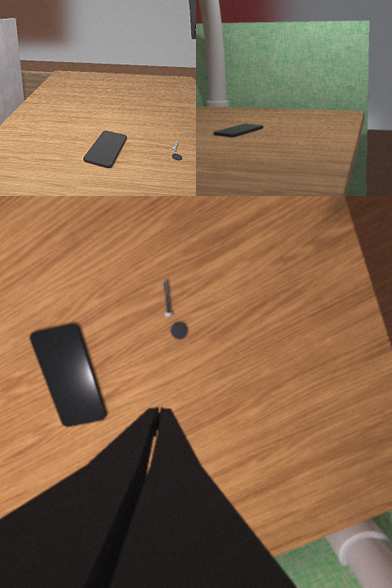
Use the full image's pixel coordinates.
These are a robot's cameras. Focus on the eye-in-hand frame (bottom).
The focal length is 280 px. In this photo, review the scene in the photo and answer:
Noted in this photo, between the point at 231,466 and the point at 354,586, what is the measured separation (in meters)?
0.285

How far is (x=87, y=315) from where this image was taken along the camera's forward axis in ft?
1.215

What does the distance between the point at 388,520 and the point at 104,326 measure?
604 mm

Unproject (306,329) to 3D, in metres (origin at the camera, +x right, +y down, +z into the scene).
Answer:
(0.149, -0.086, 0.393)

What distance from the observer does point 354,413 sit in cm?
43.7

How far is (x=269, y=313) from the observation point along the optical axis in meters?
0.383

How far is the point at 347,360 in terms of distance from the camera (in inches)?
16.15

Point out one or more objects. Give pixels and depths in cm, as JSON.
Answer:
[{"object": "bolt", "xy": [166, 298], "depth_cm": 36.4}, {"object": "coin", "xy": [179, 330], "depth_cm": 38.1}, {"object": "phone", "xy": [68, 375], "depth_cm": 38.6}]

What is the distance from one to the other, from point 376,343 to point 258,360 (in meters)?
0.164

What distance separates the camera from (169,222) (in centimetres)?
34.2

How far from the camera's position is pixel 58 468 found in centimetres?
44.2

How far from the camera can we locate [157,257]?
35.3cm

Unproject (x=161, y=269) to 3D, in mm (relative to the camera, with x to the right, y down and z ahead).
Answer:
(-45, -157, 358)

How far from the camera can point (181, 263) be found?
1.173 feet
